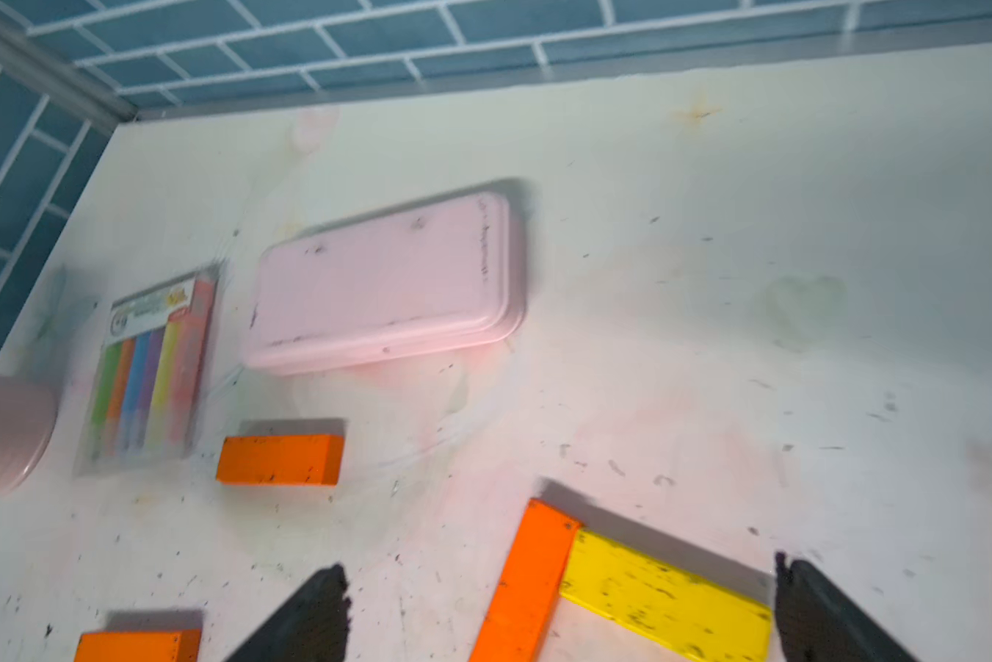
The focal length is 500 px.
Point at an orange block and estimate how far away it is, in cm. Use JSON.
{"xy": [525, 596], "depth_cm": 24.1}
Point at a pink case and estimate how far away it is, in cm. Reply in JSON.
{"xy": [403, 284], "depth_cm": 31.0}
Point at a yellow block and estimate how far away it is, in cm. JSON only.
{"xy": [711, 624], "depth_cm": 21.3}
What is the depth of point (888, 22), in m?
0.306
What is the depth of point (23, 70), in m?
0.507
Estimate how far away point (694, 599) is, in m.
0.218
